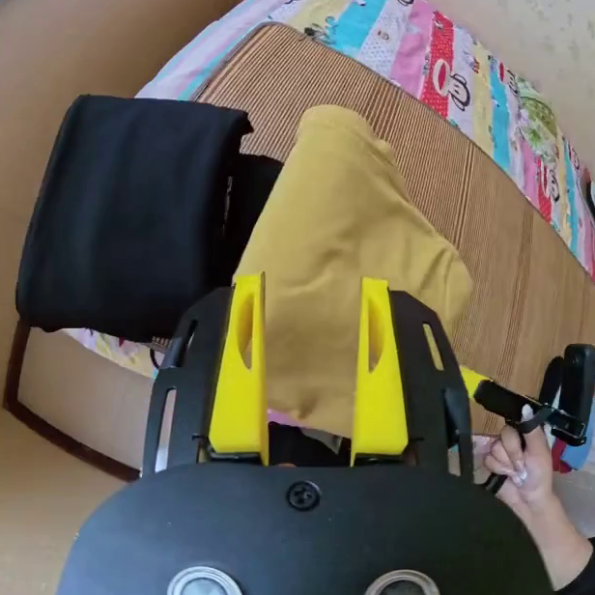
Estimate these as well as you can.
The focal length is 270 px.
Prompt: For this image, determine the depth of point (x=486, y=95). Report lengths in centimetres. Leave out the unit.
Response: 68.7

Prompt: Of point (x=559, y=312) and point (x=401, y=98), which has the smaller depth?
Response: point (x=401, y=98)

Prompt: Could you estimate how far point (x=444, y=228) is from the camera? Report lengths in centimetres. Leave out the unit.
Response: 58.7

Prompt: How much distance lies between point (x=499, y=337) and point (x=559, y=312), point to point? Report lengths in centimetres. Leave out the unit.
Response: 44.9

